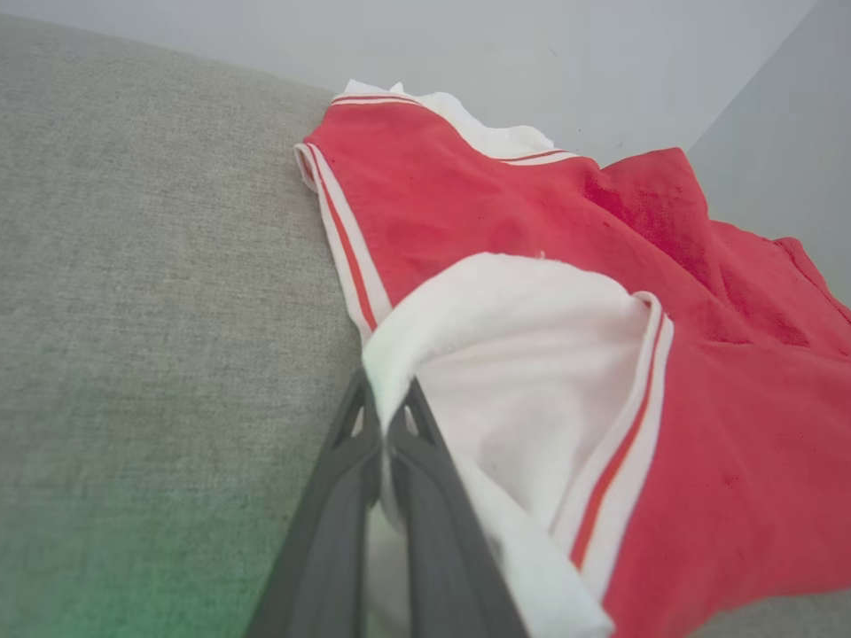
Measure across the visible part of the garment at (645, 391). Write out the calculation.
Physical size ≈ 27.5 cm
Edge pixels: (364, 94), (831, 587)
Apparent size = √((831 − 364)² + (587 − 94)²) = 679 px
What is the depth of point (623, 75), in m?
0.489
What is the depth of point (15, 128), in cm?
15.0
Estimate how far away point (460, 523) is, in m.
0.064
